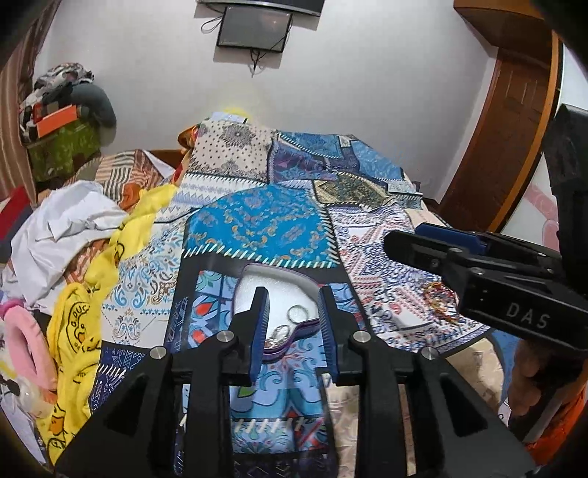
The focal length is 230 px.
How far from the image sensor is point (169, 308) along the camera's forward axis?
0.735 feet

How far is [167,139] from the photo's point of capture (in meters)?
1.257

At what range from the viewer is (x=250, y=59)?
1.040 metres

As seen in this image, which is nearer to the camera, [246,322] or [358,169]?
[246,322]

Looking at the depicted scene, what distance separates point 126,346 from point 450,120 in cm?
238.5

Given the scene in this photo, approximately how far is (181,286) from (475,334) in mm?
357

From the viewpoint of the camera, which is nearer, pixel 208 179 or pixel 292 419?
pixel 292 419

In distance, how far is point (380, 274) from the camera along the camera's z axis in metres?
0.270

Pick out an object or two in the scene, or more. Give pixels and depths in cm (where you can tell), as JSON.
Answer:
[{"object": "wooden door", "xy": [511, 121]}, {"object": "purple heart-shaped box", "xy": [307, 327], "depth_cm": 20.6}, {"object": "pink band", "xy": [26, 342]}]

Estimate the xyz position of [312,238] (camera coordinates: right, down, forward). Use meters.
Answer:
(0.027, 0.003, 0.343)

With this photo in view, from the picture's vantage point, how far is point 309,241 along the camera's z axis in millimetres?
340

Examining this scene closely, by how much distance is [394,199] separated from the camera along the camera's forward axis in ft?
1.512

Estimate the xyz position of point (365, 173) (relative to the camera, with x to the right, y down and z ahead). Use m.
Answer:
(0.248, -0.224, 0.746)

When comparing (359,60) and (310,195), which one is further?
(359,60)

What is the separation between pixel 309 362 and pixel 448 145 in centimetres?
230.0

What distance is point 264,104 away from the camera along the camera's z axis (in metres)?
1.272

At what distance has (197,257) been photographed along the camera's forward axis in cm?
26.5

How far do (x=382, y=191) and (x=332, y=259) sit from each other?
0.375 meters
